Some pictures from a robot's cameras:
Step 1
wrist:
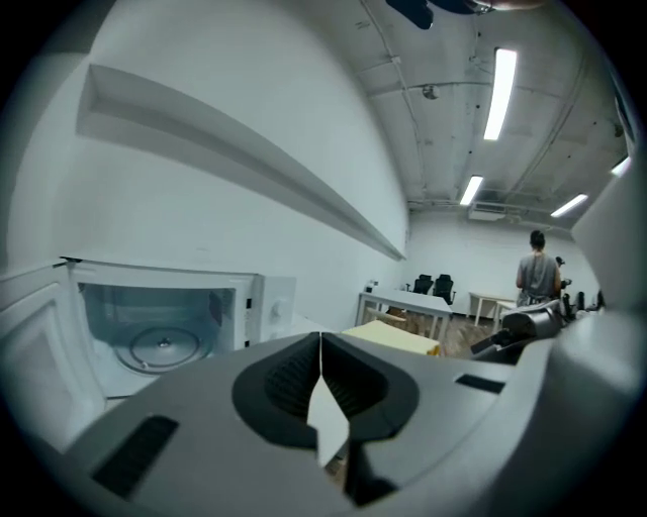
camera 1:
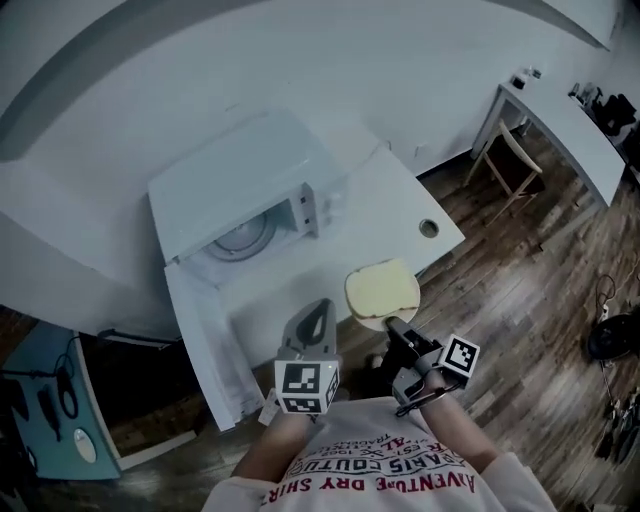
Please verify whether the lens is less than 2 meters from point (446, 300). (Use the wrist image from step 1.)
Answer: No
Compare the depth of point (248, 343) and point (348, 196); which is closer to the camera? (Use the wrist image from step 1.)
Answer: Point (248, 343)
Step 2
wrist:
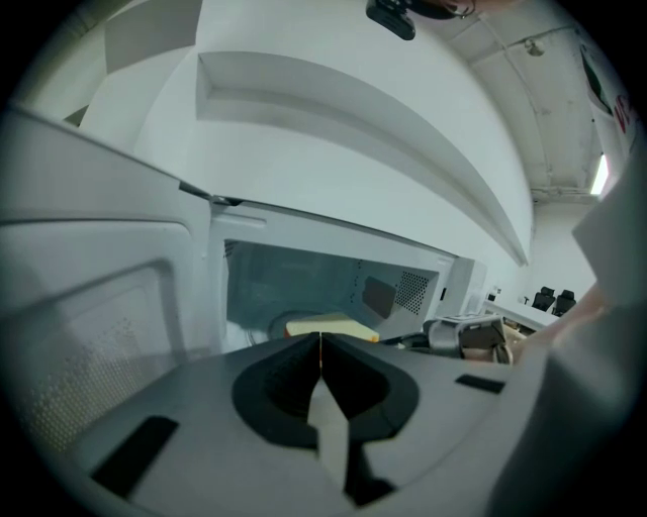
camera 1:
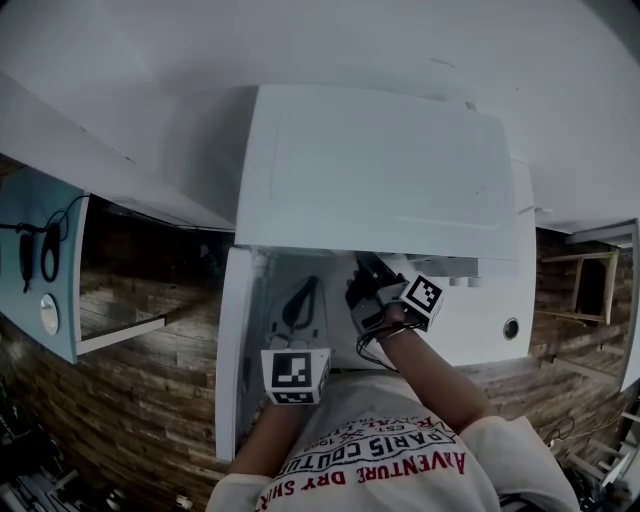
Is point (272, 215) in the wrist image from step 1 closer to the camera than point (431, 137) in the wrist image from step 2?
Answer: No
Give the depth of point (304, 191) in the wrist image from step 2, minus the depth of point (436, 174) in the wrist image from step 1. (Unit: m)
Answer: -2.007 meters
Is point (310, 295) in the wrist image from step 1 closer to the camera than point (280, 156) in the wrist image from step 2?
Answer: No
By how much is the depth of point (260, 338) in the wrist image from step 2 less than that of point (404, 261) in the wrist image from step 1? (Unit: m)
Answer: 3.740 meters
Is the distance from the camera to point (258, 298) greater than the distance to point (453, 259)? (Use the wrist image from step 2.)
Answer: Yes
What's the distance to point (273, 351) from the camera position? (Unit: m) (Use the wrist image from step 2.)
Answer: Approx. 0.073 meters
